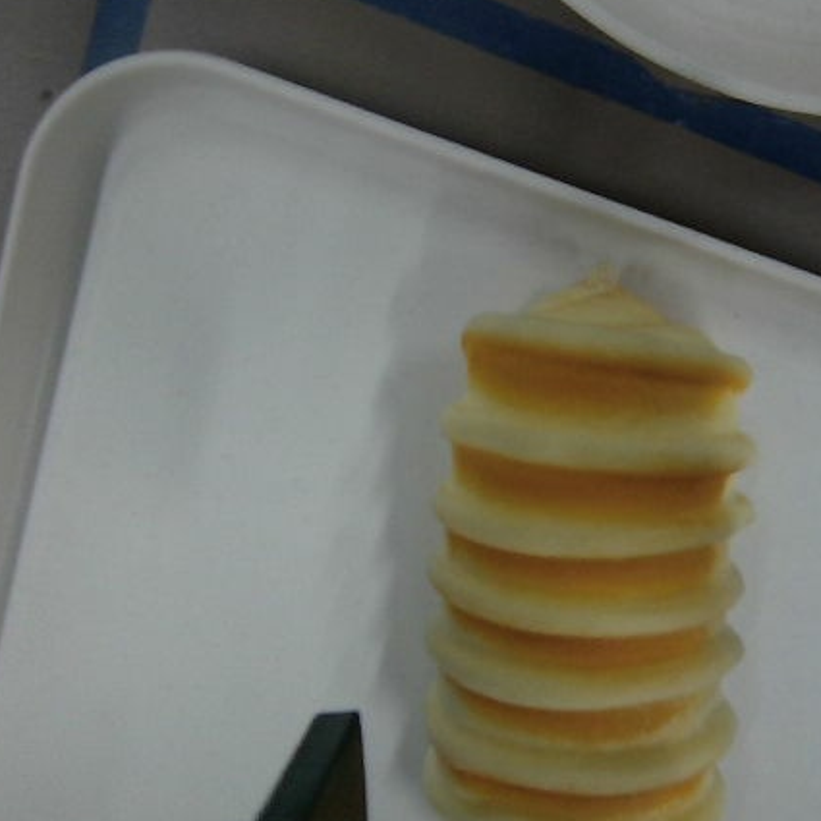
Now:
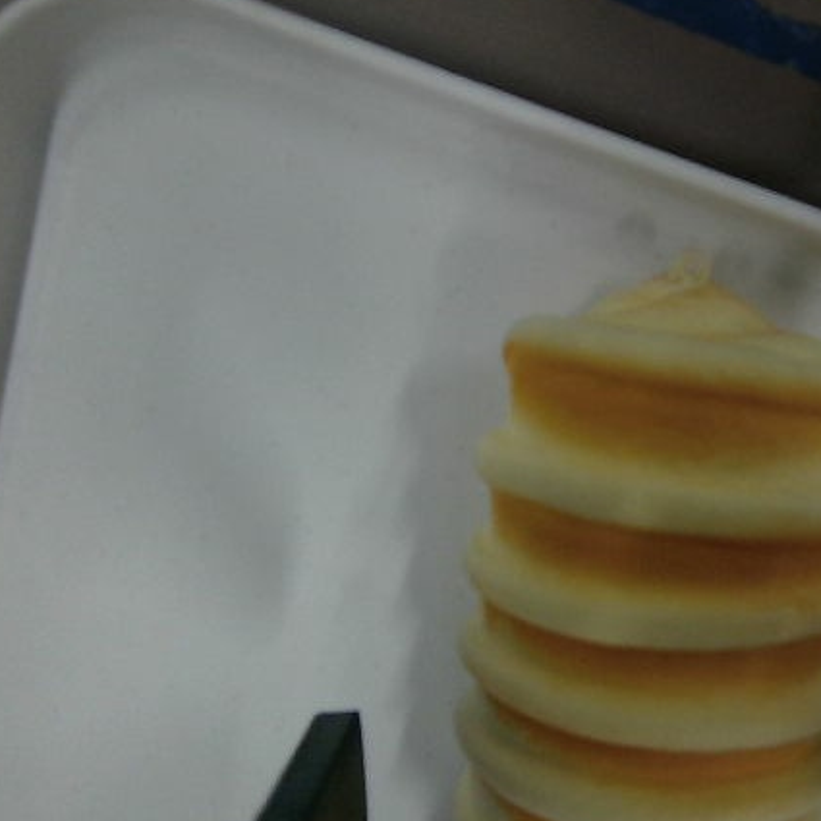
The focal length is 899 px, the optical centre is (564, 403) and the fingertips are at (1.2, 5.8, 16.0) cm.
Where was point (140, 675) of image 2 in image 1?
[164, 616]
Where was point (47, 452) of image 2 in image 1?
[92, 431]
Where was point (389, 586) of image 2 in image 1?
[370, 536]
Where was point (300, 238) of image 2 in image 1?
[302, 256]
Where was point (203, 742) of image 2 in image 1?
[215, 673]
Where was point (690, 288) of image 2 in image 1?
[603, 292]
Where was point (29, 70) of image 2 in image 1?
[92, 127]
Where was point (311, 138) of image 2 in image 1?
[311, 178]
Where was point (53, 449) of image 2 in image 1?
[97, 428]
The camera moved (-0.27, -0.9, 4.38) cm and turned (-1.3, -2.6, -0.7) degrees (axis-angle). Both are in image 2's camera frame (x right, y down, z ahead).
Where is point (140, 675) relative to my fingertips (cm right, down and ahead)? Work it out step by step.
Match in image 1: (164, 616)
Lens distortion: small
Without the rotation = (164, 616) rotated by (1.3, 2.6, 0.7) degrees = (211, 586)
Parallax in y = 586 - 675 = -89 px
Pixels from centre = 586 - 403 = 183 px
Depth = (focal length × move down - pixels from centre × move ahead) / parallax = (899 × (-0.9) - 183 × 4.38) / (-89) = (-809.1 - 801.54) / (-89) = -1610.64 / (-89) = 18.1 cm
Right of the camera = (x - centre x) × depth / focal length = (140 - 564) × 18.1 / 899 = -8.5 cm
Down from the camera = (y - centre y) × depth / focal length = (675 - 403) × 18.1 / 899 = 5.5 cm
From the fingertips = (right, down, depth) - fingertips = (-8.5, 5.5, 18.1) - (1.2, 5.8, 16.0) = (-9.7, -0.3, 2.1) cm
Is that point where the fingertips would close? no
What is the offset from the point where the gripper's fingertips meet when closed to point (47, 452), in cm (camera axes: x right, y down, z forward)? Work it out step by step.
Match in image 1: (92, 431)
Lens distortion: small
Without the rotation = (92, 431) rotated by (1.3, 2.6, 0.7) degrees = (143, 405)
Parallax in x = 143 - 47 = 96 px
Pixels from centre = 143 - 564 = -421 px
Depth = (focal length × move right - pixels from centre × move ahead) / parallax = (899 × (-0.27) - (-421) × 4.38) / 96 = (-242.73 - (-1843.98)) / 96 = 1601.25 / 96 = 16.7 cm
Right of the camera = (x - centre x) × depth / focal length = (47 - 564) × 16.7 / 899 = -9.6 cm
Down from the camera = (y - centre y) × depth / focal length = (452 - 403) × 16.7 / 899 = 0.9 cm
From the fingertips = (right, down, depth) - fingertips = (-9.6, 0.9, 16.7) - (1.2, 5.8, 16.0) = (-10.8, -4.9, 0.7) cm
Is that point where the fingertips would close? no
